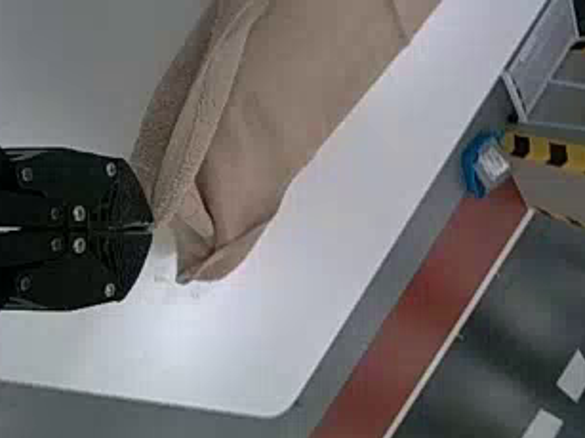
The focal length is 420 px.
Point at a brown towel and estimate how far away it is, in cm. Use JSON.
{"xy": [279, 63], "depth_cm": 39.1}
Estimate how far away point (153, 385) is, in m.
0.47
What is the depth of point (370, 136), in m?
0.53
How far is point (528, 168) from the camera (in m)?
2.33
